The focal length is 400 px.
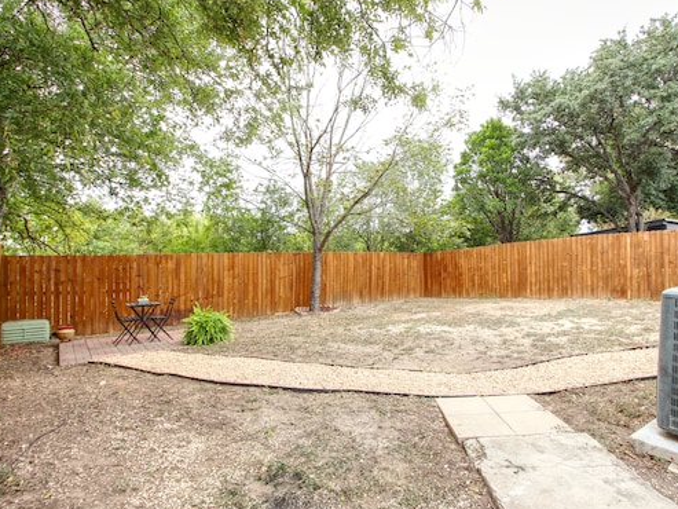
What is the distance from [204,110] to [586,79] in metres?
13.5

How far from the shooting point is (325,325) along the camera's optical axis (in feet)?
25.2

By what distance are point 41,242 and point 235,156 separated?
4461 mm

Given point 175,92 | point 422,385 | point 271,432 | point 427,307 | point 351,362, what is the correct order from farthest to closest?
point 427,307 → point 175,92 → point 351,362 → point 422,385 → point 271,432

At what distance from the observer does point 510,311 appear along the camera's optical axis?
8090mm

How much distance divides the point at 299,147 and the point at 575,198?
1353cm

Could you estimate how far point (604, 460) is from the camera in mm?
2046

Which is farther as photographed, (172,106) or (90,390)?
(172,106)

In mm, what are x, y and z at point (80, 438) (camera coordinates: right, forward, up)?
(-1600, 2671, -1144)

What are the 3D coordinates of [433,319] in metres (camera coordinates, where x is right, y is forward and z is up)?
(1.84, 7.69, -1.25)

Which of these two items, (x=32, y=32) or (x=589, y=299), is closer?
(x=32, y=32)

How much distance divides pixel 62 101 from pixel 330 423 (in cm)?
387

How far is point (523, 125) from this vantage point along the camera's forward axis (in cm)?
1538

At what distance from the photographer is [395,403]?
3125mm

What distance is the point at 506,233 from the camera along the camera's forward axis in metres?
17.9

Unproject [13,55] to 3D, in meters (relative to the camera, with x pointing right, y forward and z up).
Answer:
(-3.17, 4.17, 1.95)

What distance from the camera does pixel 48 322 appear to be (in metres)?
7.11

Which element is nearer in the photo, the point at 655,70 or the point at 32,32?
the point at 32,32

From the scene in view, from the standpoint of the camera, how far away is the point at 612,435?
236cm

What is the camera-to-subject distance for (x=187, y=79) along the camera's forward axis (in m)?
4.36

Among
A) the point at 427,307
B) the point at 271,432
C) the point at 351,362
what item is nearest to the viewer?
the point at 271,432

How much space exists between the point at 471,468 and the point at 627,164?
52.4 ft

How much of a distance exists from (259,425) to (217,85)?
387 cm
